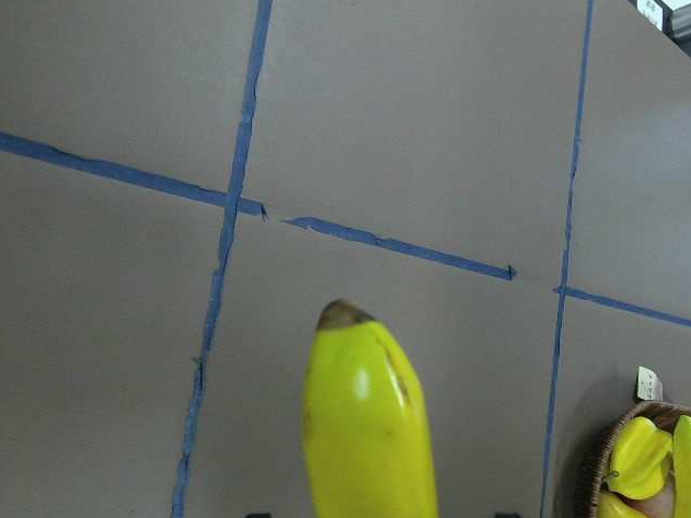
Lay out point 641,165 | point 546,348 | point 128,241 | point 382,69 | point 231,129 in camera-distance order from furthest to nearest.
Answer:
point 641,165, point 546,348, point 382,69, point 231,129, point 128,241

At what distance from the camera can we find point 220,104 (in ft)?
1.15

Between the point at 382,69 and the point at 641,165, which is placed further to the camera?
the point at 641,165

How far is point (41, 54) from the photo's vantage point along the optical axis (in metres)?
0.29

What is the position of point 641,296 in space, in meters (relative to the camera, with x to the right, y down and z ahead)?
(0.386, 0.049, 0.662)

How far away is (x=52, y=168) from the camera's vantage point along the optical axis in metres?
0.29

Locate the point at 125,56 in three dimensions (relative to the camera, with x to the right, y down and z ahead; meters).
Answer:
(-0.136, -0.125, 0.316)

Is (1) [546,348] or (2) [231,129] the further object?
(1) [546,348]

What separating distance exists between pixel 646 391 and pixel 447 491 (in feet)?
1.17

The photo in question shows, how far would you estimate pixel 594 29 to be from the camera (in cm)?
61.4

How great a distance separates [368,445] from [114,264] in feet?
0.77

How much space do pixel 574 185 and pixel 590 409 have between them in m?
0.26

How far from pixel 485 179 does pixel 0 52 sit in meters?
0.40

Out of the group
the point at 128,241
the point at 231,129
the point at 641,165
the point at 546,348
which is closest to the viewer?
the point at 128,241

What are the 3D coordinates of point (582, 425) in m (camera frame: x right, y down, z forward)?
(0.271, 0.191, 0.580)

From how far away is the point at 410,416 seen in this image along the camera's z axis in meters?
0.13

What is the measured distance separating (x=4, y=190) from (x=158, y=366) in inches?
5.24

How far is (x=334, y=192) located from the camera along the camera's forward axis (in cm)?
40.0

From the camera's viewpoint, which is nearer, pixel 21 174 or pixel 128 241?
pixel 21 174

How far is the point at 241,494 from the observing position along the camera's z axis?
0.35 metres

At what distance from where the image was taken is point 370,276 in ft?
1.37

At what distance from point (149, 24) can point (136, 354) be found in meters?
0.21

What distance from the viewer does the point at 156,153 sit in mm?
325
